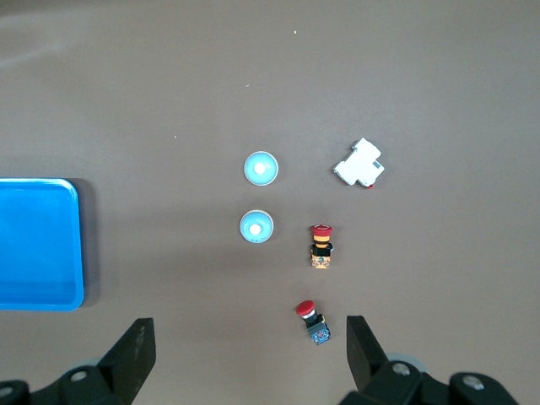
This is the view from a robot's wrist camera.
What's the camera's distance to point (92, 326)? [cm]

67.8

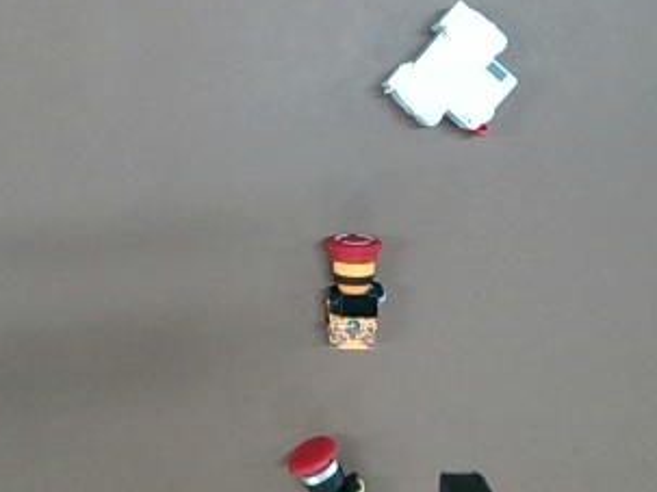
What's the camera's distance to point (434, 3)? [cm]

58.9

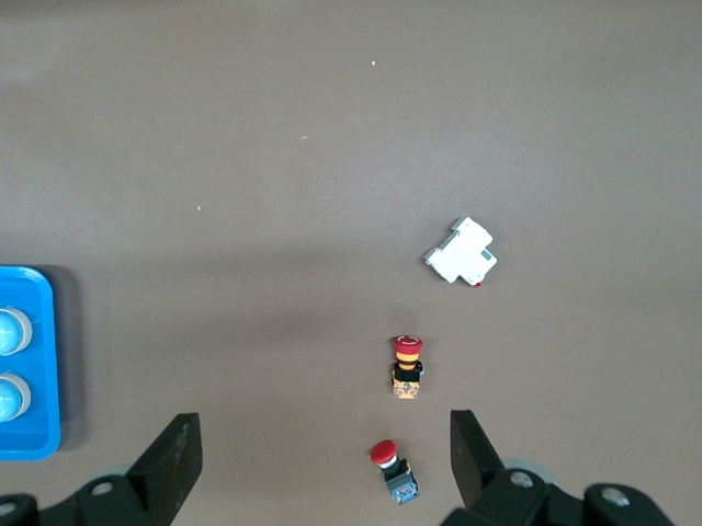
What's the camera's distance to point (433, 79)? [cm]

53.9

